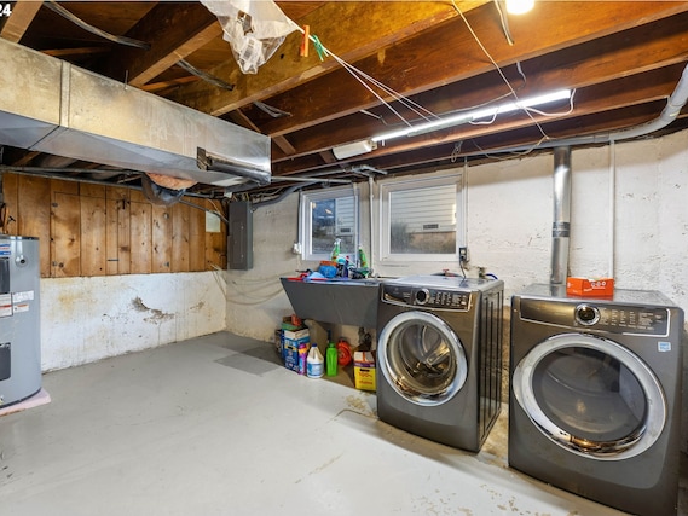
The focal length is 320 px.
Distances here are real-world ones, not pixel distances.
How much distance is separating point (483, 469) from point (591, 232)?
172cm

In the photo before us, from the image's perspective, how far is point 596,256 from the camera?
220 centimetres

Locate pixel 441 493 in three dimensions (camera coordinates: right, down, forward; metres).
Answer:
(0.49, 1.17, 1.58)

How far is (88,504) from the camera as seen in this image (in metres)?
1.48

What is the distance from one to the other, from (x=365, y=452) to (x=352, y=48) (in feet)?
6.83

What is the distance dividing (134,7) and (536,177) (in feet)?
8.53

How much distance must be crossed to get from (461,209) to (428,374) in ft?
4.67

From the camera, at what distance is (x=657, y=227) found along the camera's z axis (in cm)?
204

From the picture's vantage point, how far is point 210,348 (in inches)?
150

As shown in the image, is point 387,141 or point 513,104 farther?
point 387,141

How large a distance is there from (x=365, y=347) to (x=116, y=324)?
2842 millimetres

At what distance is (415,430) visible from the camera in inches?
81.1

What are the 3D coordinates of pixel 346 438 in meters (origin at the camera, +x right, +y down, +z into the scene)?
(0.02, 1.15, 2.03)

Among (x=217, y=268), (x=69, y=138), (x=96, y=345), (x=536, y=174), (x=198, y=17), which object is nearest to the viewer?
(x=198, y=17)

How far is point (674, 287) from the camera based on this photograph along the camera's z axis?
199cm

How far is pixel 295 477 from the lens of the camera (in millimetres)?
1665

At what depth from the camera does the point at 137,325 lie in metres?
3.74

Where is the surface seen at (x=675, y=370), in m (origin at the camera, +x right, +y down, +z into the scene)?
(1.42, 0.48, 1.36)

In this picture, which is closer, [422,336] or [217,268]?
[422,336]

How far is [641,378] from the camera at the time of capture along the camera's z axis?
1.42 metres

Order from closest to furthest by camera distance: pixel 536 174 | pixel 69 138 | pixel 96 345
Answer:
pixel 69 138 → pixel 536 174 → pixel 96 345

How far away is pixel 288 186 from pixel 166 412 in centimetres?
253

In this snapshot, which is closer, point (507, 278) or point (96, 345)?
point (507, 278)
